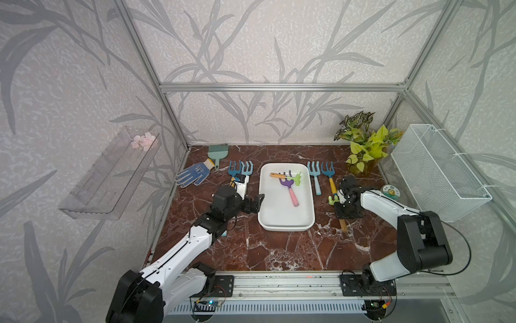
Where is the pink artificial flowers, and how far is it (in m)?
(144, 141), 0.782 m
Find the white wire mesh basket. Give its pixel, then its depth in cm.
(448, 192), 61.4 cm
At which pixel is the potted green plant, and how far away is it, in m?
(368, 146), 0.908 m
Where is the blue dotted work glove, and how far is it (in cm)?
(197, 172), 109.7 cm
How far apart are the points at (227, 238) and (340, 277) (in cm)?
48.6
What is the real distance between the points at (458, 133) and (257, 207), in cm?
78.8
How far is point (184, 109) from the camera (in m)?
1.073
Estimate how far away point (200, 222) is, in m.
0.586
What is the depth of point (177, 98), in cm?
102.0
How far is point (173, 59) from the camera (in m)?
0.876
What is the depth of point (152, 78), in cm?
89.9
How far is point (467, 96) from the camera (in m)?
0.689
